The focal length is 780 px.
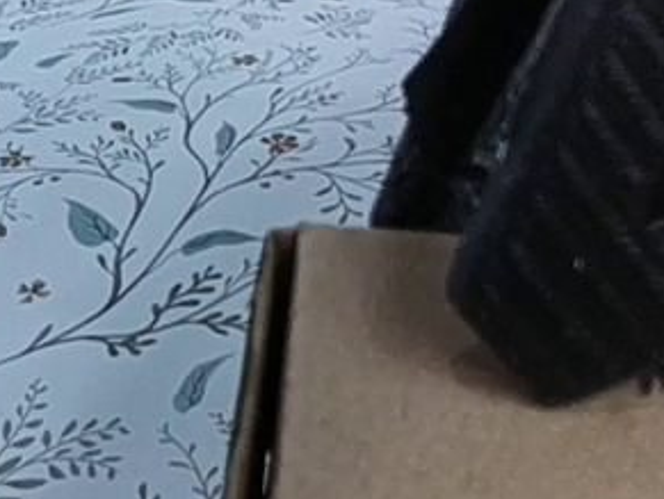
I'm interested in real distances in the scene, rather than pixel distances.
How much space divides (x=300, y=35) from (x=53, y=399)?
0.282 m

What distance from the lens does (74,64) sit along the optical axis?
1.201 feet

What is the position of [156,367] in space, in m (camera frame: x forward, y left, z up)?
(0.200, 0.046, -0.031)

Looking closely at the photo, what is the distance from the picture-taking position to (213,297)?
0.226m

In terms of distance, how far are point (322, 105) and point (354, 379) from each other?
0.287 meters

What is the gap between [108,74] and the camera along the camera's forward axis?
0.359 metres

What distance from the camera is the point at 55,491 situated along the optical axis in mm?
164

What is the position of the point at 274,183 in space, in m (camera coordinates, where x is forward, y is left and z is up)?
(0.282, 0.021, 0.024)

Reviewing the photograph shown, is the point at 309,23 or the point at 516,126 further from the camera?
the point at 309,23

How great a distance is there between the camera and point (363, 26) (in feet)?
1.433

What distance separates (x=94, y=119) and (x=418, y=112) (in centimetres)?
26.3

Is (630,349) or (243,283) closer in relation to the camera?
(630,349)

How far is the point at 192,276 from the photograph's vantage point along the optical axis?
23.3 centimetres

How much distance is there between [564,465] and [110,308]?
178 millimetres

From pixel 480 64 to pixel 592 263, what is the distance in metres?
0.031

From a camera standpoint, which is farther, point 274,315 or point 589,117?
point 274,315

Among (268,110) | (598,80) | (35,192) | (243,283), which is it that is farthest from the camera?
(268,110)

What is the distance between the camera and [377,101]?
34.8 cm

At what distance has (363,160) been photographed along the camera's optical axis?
30.2 cm

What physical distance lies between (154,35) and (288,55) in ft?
0.257

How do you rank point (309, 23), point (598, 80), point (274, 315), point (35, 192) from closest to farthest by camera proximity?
1. point (598, 80)
2. point (274, 315)
3. point (35, 192)
4. point (309, 23)

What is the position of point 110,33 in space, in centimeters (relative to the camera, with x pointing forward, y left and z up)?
(40.5, 12.0, 12.1)

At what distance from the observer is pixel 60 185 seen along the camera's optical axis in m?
0.271
